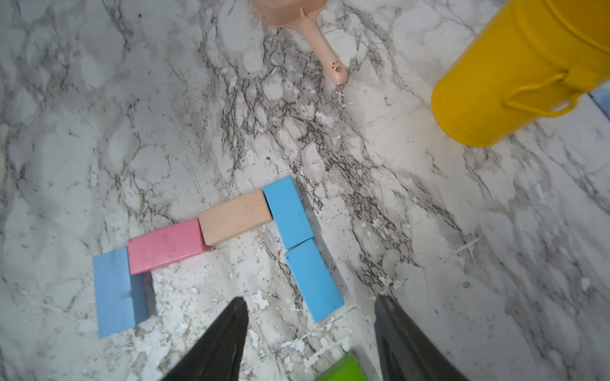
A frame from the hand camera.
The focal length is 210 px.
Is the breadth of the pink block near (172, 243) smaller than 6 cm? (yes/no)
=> Yes
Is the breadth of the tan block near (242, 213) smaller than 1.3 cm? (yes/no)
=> No
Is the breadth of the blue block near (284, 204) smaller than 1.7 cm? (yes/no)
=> No
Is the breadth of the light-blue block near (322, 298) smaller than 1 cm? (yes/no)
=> No
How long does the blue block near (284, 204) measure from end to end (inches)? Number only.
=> 2.3
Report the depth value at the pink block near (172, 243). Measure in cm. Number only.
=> 18.4
